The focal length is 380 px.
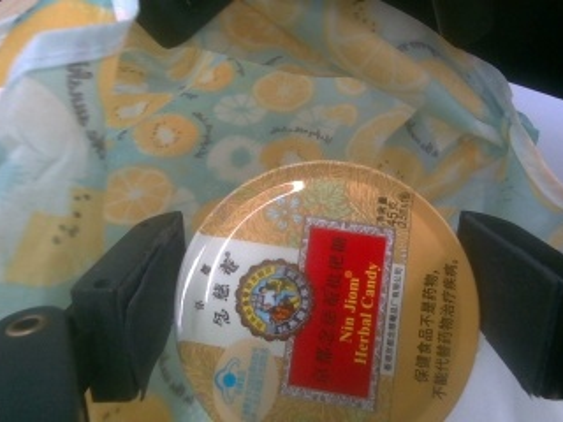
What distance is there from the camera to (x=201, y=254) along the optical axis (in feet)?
0.253

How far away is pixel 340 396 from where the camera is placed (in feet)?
0.234

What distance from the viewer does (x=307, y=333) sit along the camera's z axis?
0.240ft

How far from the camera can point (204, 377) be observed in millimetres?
73

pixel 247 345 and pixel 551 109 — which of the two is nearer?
pixel 247 345

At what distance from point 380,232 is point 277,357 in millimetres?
31

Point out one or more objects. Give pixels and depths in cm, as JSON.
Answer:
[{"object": "round herbal candy tin", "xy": [321, 296], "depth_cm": 7.4}]

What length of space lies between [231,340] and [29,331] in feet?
0.110

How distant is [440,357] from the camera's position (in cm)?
7.3

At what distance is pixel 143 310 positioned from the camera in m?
0.069

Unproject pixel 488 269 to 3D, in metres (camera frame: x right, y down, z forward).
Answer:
(0.044, 0.013, 0.081)

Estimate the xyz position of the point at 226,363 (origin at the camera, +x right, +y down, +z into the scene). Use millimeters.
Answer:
(-11, 29, 73)

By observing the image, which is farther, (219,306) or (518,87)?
(518,87)

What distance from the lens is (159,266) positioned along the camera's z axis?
0.077m

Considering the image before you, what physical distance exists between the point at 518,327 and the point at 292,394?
45 millimetres

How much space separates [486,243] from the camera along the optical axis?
82mm

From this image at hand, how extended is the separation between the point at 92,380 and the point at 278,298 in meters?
0.036
